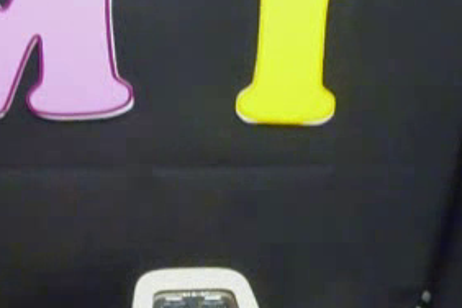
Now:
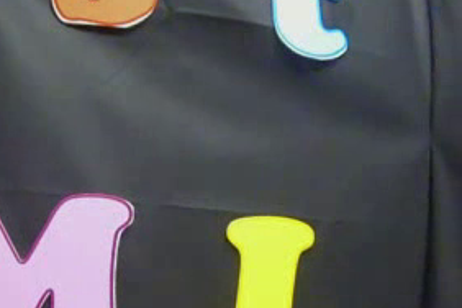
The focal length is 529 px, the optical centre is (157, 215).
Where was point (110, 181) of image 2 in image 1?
out of view
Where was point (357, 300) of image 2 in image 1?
[399, 58]
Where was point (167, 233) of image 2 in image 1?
out of view
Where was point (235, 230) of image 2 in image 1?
out of view
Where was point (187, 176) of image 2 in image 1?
out of view
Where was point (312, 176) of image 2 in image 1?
out of view
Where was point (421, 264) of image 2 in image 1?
out of view
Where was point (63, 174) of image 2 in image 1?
out of view
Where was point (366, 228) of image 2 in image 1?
out of view
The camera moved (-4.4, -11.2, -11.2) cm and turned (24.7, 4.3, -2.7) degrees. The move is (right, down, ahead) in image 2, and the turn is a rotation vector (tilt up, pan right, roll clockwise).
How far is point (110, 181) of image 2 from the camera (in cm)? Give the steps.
In image 1: out of view, so can't triangulate
Depth by eye ≈ 94.5 cm
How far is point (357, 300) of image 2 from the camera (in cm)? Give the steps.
In image 1: (399, 58)
Lens distortion: too large to triangulate
Depth by eye ≈ 100.2 cm
